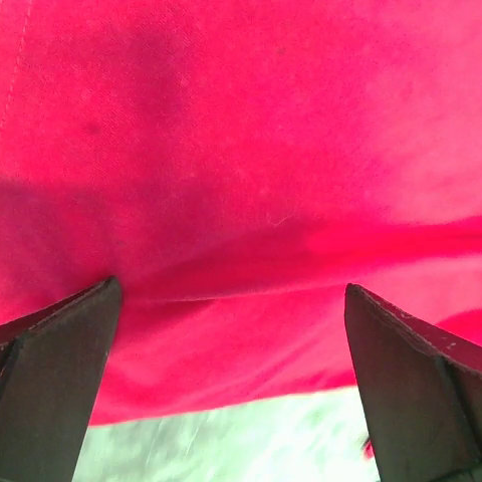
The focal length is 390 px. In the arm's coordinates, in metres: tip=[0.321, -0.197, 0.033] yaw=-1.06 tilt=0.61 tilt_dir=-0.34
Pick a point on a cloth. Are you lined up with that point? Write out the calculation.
Cloth: at (248, 158)
Where the gripper would land if lowered vertically: (209, 265)
Error right in the image: about 0.019 m
Error up in the image: about 0.043 m
Image right, in the arm's axes = (cos(yaw), sin(yaw)) = (cos(-1.06), sin(-1.06)) = (0.489, -0.872)
Image up, in the arm's axes = (-sin(yaw), cos(yaw)) = (0.872, 0.489)
Move = error right * image right + error up * image up = 0.019 * (0.489, -0.872) + 0.043 * (0.872, 0.489) = (0.047, 0.004) m
Goal = tip + move = (0.321, -0.197) + (0.047, 0.004) = (0.368, -0.193) m
Length of the move = sqrt(0.047^2 + 0.004^2) = 0.047 m
Lined up (within 0.02 m)? 0.047 >= 0.02, so no
